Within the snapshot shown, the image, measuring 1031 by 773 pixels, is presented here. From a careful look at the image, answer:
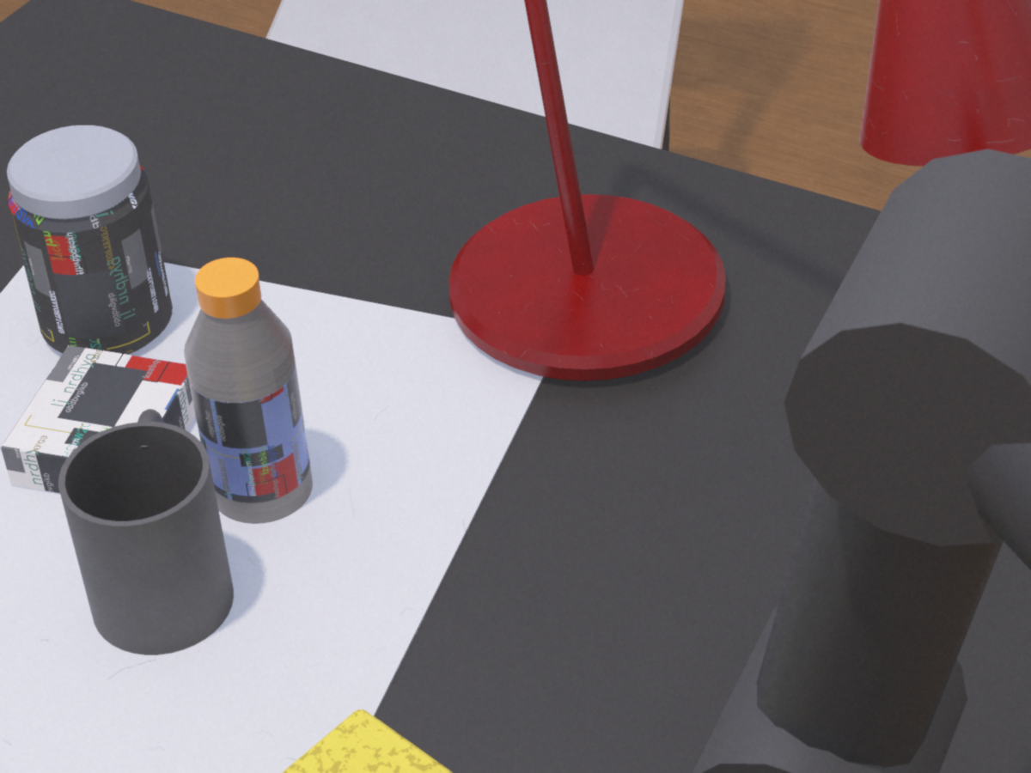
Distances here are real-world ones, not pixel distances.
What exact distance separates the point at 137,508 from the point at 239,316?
11.4 cm

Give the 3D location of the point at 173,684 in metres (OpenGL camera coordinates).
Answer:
(-0.161, -0.140, -0.962)

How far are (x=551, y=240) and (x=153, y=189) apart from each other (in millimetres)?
262

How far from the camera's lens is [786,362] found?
3.675ft

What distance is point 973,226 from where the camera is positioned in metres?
0.620

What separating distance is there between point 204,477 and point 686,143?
1.947 m

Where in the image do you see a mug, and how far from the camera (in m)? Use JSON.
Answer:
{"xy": [155, 558], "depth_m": 0.934}

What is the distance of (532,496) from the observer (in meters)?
1.050

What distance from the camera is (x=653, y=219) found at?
1.189 m

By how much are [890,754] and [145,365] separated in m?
0.502

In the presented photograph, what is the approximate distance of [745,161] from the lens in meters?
2.775

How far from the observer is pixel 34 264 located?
1.099 metres

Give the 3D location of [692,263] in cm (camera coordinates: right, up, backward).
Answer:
(10.0, 7.0, -115.7)

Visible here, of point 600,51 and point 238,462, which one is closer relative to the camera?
point 238,462

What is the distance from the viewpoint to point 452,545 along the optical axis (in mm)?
1023

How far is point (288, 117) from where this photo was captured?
1.318m

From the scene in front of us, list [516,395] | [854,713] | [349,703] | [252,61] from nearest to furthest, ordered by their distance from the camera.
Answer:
[854,713], [349,703], [516,395], [252,61]
